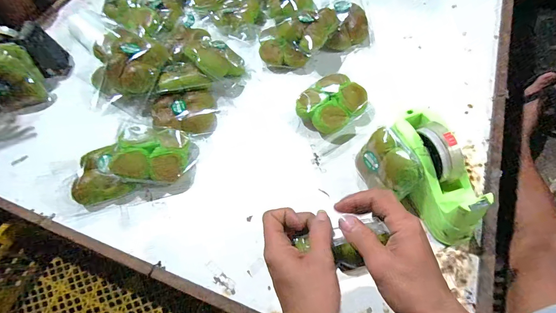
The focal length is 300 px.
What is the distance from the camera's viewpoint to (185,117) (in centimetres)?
60.5

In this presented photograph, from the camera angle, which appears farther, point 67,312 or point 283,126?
point 67,312

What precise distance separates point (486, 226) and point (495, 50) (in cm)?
39.6

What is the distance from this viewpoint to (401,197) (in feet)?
1.463

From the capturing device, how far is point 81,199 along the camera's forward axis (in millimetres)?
547

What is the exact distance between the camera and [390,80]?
62.8 centimetres

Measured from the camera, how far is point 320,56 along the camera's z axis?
671 millimetres

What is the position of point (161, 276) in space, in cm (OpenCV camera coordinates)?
(-18.3, 18.9, 48.3)

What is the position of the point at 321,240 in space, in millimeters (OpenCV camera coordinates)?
(42, 80, 287)

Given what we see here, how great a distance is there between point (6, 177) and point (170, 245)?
380 mm

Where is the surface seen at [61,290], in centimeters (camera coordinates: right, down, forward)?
(-53.8, 33.3, 77.7)

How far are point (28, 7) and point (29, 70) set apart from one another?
0.318 m

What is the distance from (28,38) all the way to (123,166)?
438 mm

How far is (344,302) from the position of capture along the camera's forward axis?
43.4cm

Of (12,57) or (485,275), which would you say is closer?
(485,275)

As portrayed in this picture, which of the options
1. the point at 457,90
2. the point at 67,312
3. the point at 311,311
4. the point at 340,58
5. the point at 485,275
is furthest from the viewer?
the point at 67,312

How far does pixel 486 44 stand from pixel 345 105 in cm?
36.4

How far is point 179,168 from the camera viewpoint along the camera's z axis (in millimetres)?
555

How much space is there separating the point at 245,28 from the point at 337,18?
210 millimetres

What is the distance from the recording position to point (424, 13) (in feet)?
2.308

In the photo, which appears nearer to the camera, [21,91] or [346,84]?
[346,84]

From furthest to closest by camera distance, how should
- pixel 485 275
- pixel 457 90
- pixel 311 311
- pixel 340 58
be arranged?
pixel 340 58
pixel 457 90
pixel 485 275
pixel 311 311

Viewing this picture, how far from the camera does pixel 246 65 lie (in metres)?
0.673
